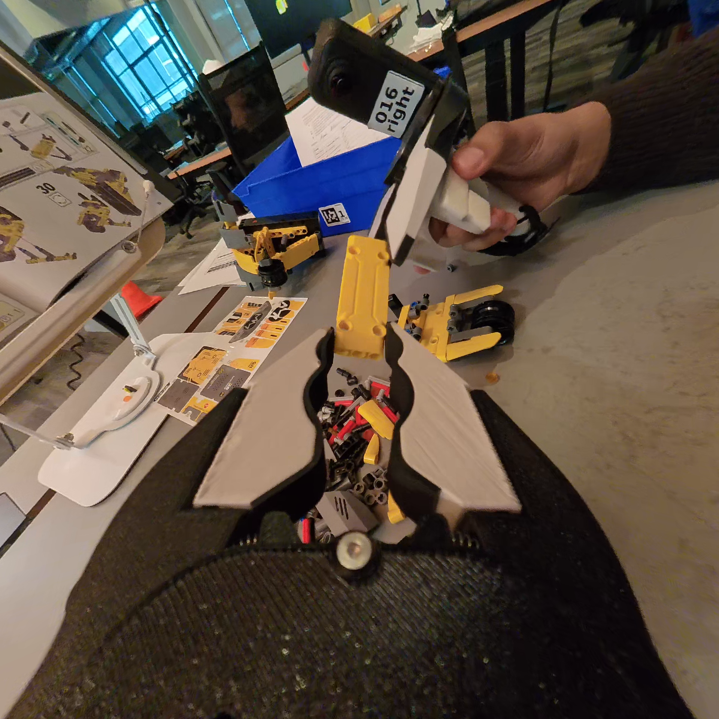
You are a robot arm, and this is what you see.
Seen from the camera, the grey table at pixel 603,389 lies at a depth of 0.187 m.
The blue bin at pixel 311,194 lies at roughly 0.410 m from the camera.
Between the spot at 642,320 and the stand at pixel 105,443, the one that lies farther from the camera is the stand at pixel 105,443.
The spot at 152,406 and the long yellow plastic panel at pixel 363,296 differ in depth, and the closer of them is the long yellow plastic panel at pixel 363,296.
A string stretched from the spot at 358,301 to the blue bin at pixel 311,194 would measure 0.332 m.
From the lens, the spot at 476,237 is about 0.232 m away.
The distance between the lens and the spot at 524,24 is 1.085 m.
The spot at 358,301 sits 0.149 m from the camera.
